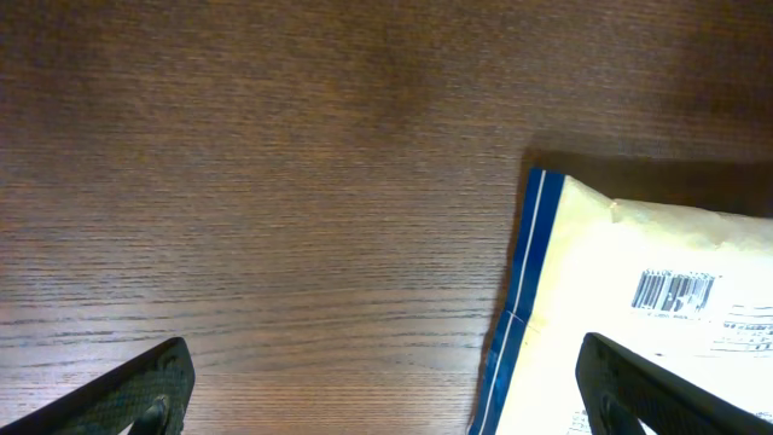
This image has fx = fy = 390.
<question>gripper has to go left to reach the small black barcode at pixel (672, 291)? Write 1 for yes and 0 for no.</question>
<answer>0</answer>
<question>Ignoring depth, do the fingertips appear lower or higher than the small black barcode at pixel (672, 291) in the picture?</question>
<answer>lower</answer>
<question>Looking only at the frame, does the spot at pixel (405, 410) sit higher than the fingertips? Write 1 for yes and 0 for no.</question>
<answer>0</answer>
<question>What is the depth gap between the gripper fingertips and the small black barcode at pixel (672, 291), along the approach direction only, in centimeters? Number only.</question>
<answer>4.6</answer>
